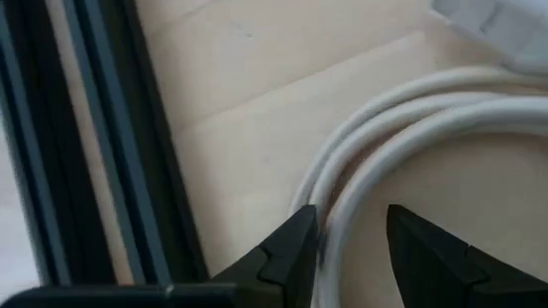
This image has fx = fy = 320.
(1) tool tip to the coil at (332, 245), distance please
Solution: 1.1 cm
